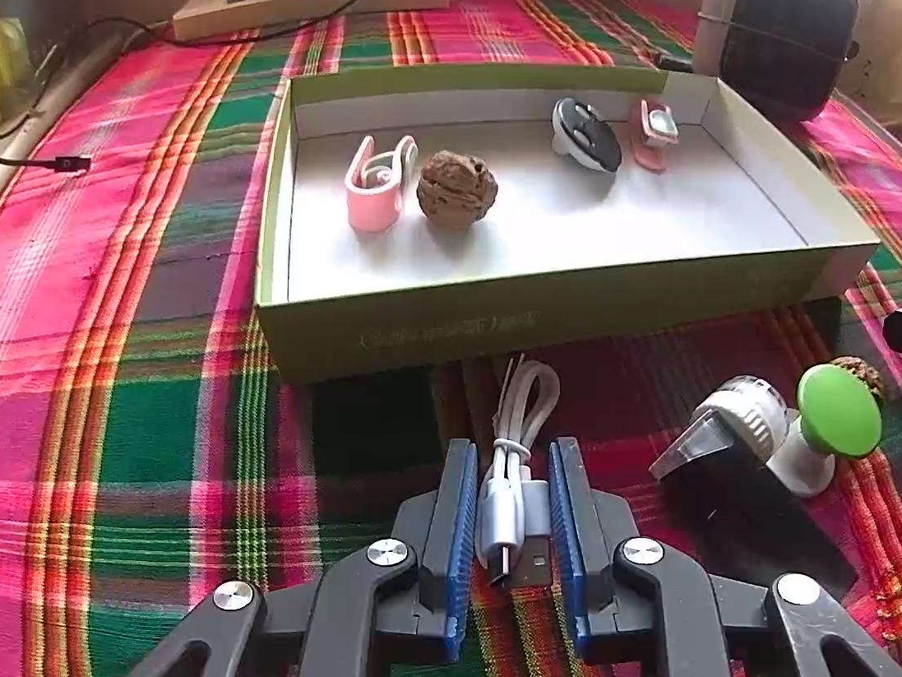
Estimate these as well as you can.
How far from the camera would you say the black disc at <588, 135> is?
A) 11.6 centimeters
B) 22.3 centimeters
B
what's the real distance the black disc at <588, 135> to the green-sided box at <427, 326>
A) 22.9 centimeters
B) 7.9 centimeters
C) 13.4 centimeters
C
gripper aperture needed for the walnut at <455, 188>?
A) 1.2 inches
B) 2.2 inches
A
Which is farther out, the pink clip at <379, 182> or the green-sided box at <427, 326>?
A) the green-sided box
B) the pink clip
B
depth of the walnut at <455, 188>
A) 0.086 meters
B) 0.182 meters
B
